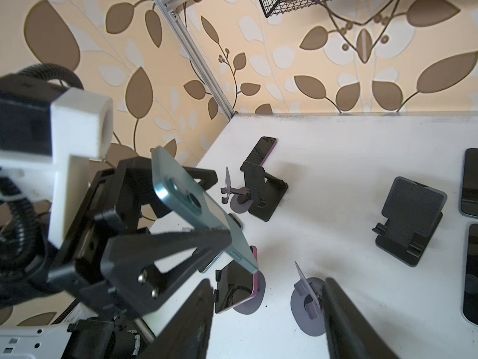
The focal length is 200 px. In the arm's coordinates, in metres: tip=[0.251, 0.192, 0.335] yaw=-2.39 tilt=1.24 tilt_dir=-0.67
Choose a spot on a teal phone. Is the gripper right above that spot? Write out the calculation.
Teal phone: pixel (197, 211)
Spot straight below the gripper: (349, 349)
Gap right in the image ≈ -0.054 m
Gap up in the image ≈ 0.055 m
Image right, in the arm's axes = (cos(yaw), sin(yaw)) = (cos(-2.39), sin(-2.39)) = (-0.731, -0.683)
Image up, in the arm's axes = (-sin(yaw), cos(yaw)) = (0.683, -0.731)
Move = gap right × image right + gap up × image up = -0.054 × (-0.731, -0.683) + 0.055 × (0.683, -0.731) = (0.077, -0.003) m
New position = tip + move = (0.251, 0.192) + (0.077, -0.003) = (0.328, 0.189) m
Distance to move = √(0.077² + (-0.003)²) = 0.077 m
Lined up (within 0.02 m)? 0.077 ≥ 0.02, so no
